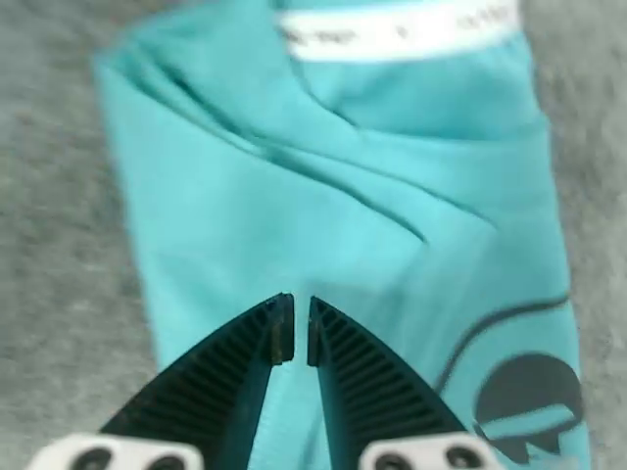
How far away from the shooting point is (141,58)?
12.1 centimetres

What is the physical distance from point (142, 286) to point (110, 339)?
24 mm

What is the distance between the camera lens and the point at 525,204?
132 mm

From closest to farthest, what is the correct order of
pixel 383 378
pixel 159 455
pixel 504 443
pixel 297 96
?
pixel 159 455 → pixel 383 378 → pixel 297 96 → pixel 504 443

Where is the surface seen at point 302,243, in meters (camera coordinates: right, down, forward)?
(-0.006, 0.002, 0.134)

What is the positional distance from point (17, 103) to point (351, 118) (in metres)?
0.09

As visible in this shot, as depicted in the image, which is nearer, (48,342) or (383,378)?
(383,378)

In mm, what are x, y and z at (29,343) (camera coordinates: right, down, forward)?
(-99, 36, 149)

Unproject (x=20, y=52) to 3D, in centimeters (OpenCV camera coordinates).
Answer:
(-8.2, -5.0, 11.9)

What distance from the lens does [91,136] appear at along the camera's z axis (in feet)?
0.42

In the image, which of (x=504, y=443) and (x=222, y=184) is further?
(x=504, y=443)

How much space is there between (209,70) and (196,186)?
1.27 inches

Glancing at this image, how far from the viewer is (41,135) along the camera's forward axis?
127mm

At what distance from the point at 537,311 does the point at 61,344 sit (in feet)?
0.53

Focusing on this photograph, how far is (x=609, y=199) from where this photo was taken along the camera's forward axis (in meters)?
0.14

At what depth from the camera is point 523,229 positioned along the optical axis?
0.14 metres

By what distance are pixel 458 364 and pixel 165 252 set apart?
0.340ft

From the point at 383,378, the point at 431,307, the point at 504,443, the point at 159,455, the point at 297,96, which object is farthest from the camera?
the point at 504,443

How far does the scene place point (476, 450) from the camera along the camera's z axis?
0.243 feet

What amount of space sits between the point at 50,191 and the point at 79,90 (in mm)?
32

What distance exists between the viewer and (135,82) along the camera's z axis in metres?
0.12

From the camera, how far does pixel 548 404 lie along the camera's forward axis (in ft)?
0.54
